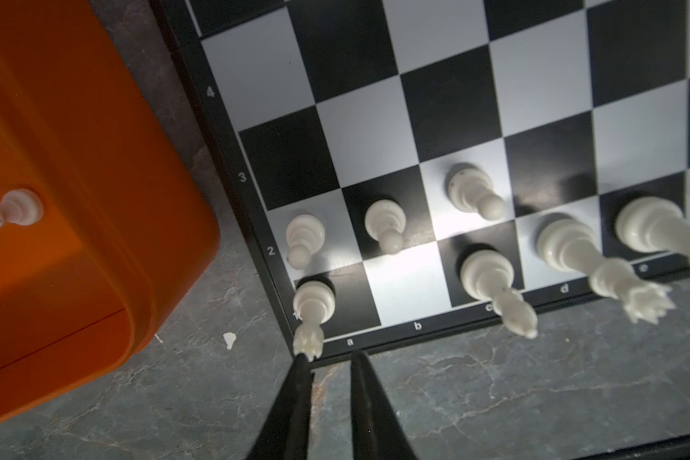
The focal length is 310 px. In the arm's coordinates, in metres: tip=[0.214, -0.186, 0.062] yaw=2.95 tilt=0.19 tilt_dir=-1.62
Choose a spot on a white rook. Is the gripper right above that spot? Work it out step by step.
White rook: pixel (314, 301)
Spot straight below the gripper: (332, 298)
Gap right in the image ≈ -0.007 m
Gap up in the image ≈ 0.000 m
Image right, in the arm's axes = (cos(yaw), sin(yaw)) = (cos(2.95), sin(2.95)) = (-0.982, 0.190)
Image up, in the arm's axes = (-sin(yaw), cos(yaw)) = (-0.190, -0.982)
Move = gap right · image right + gap up · image up = -0.007 · (-0.982, 0.190) + 0.000 · (-0.190, -0.982) = (0.007, -0.001) m
New position = tip + move = (0.214, -0.186) + (0.007, -0.001) = (0.221, -0.187) m
Length of the move = √(0.007² + (-0.001)²) = 0.007 m
Lined up (within 0.02 m)? 0.007 < 0.02, so yes
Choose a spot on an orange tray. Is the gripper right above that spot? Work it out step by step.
Orange tray: pixel (17, 103)
Spot straight below the gripper: (332, 298)
Gap right in the image ≈ -0.082 m
Gap up in the image ≈ 0.074 m
Image right, in the arm's axes = (cos(yaw), sin(yaw)) = (cos(2.95), sin(2.95)) = (-0.982, 0.190)
Image up, in the arm's axes = (-sin(yaw), cos(yaw)) = (-0.190, -0.982)
Move = gap right · image right + gap up · image up = -0.082 · (-0.982, 0.190) + 0.074 · (-0.190, -0.982) = (0.066, -0.088) m
New position = tip + move = (0.214, -0.186) + (0.066, -0.088) = (0.280, -0.274) m
Length of the move = √(0.066² + (-0.088)²) = 0.110 m
Lined up (within 0.02 m)? 0.110 ≥ 0.02, so no
